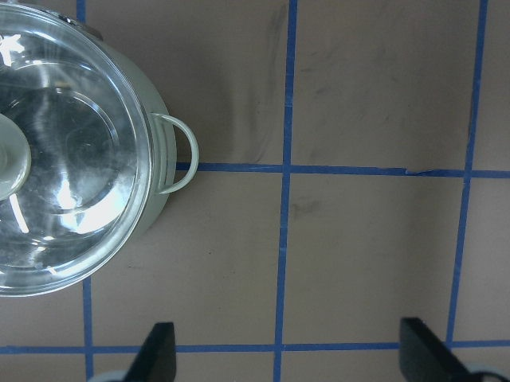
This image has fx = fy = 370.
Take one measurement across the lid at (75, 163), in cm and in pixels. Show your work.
Actual size ≈ 21.5 cm
Opposite edges: (75, 29), (75, 281)
Size in pixels = 281 - 29 = 252 px
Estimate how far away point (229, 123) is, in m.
0.44
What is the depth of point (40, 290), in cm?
33.2
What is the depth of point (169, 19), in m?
0.42
